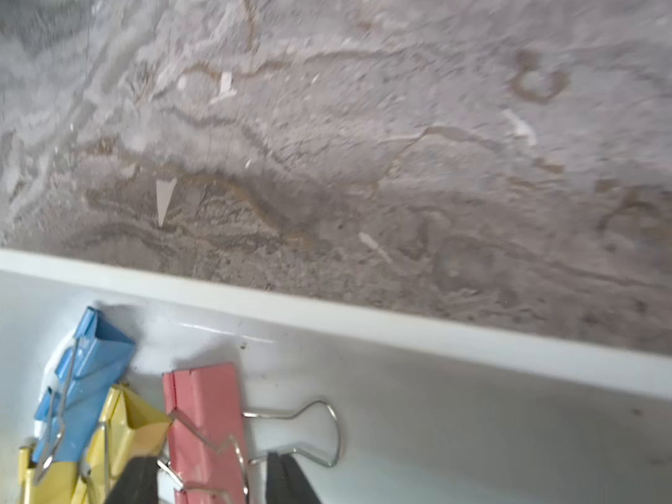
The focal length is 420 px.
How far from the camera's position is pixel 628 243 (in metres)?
0.145

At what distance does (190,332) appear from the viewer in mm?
154

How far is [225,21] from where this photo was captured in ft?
0.540

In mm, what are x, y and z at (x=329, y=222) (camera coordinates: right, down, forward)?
(-4, -10, 154)

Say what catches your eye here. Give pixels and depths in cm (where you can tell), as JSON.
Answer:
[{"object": "pink clip", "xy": [202, 407], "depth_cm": 13.7}, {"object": "storage box", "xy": [224, 293]}]

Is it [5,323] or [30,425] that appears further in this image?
[30,425]

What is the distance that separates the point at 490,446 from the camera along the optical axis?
143 mm

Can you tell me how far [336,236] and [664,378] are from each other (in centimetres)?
9.0

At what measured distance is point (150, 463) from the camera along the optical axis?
0.271 ft

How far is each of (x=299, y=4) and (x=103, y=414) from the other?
6.54 inches

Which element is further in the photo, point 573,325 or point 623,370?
point 573,325

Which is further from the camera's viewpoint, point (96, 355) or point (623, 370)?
point (96, 355)

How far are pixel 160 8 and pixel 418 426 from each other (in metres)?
0.183

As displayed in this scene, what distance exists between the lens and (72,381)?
0.135 m

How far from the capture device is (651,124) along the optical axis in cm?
14.8

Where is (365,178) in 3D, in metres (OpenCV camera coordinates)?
(0.008, -0.024, 0.154)

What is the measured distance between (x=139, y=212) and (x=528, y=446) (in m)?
0.152

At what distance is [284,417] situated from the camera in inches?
5.80
